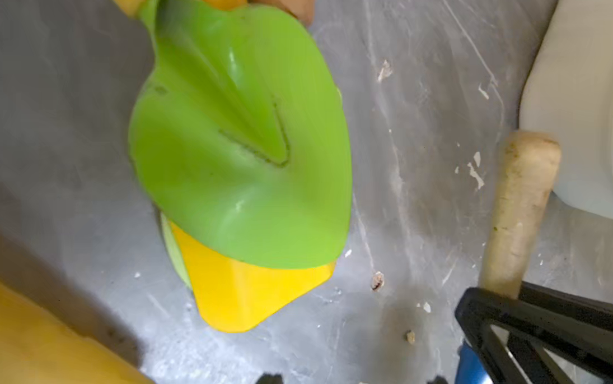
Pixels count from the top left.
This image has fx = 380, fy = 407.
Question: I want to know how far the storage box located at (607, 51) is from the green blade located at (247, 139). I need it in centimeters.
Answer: about 21.4cm

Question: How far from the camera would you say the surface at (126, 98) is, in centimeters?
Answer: about 12.9cm

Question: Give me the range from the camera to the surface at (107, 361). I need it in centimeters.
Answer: about 12.1cm

